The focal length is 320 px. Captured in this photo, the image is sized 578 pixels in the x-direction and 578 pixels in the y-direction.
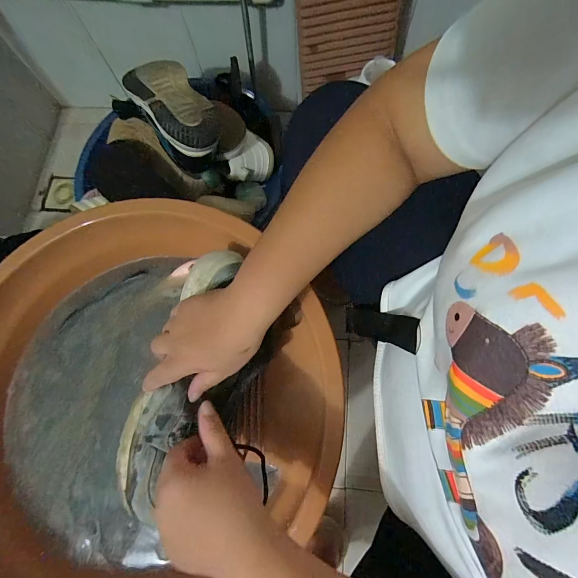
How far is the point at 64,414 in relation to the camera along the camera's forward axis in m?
0.43

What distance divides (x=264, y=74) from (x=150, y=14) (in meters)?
0.28

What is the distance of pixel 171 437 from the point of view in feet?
0.99

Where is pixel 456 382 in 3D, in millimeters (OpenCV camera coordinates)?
(98, 55, 187)

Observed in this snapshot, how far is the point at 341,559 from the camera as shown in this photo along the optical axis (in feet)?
1.95

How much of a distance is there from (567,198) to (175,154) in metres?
0.57

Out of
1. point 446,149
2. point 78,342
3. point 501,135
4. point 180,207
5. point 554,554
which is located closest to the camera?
point 554,554

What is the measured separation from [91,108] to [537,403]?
128.4 centimetres

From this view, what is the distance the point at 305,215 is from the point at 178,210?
21.7 centimetres

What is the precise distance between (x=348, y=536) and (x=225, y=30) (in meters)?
1.10

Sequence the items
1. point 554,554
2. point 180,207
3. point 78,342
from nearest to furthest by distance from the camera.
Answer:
1. point 554,554
2. point 180,207
3. point 78,342

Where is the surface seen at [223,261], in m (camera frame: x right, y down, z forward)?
(-0.077, -0.032, 0.373)

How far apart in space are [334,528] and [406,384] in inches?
20.17

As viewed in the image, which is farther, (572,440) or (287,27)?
(287,27)

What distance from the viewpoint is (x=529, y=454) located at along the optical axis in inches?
6.02

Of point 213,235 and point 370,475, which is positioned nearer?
point 213,235

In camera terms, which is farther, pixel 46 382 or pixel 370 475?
pixel 370 475

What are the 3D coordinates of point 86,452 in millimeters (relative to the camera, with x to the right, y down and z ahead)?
(-263, 213, 416)

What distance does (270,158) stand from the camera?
67.1cm

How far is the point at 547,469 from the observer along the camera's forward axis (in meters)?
0.14

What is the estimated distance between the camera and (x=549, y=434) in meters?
0.15

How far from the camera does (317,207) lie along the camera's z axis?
0.27m

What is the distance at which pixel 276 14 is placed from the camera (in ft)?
2.28
